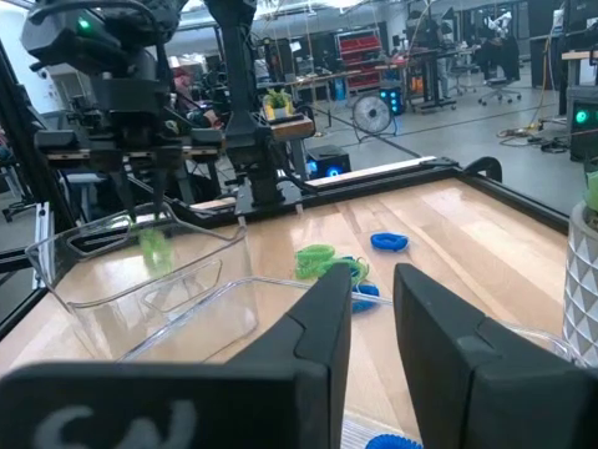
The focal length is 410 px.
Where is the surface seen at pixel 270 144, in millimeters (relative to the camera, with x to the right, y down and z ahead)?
(-48, -145, 735)

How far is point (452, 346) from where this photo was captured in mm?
62

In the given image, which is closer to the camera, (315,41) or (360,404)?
(360,404)

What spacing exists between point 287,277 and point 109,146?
0.853ft

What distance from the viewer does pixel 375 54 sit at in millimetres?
4303

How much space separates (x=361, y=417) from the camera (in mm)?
300

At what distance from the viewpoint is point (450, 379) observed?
63 millimetres

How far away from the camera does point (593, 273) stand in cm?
23.8

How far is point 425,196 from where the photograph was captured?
0.744 metres

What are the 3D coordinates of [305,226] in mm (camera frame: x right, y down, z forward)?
(14, 3, 712)

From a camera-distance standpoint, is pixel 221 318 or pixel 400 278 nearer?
pixel 400 278

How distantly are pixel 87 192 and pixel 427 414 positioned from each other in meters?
0.899

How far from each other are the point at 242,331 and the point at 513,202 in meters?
0.473

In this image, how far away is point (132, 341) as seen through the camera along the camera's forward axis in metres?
0.366

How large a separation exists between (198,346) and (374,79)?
443.7cm

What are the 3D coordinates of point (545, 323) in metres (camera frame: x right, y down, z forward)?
(0.227, 0.092, 0.353)

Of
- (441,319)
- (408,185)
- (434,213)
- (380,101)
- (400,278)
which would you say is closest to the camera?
(441,319)

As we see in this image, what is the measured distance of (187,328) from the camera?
384mm

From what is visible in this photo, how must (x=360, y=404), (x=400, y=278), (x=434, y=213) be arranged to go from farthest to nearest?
(x=434, y=213)
(x=360, y=404)
(x=400, y=278)

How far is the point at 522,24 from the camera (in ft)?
13.611

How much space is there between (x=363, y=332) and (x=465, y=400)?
35.0 cm

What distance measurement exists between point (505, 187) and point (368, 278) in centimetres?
35.1
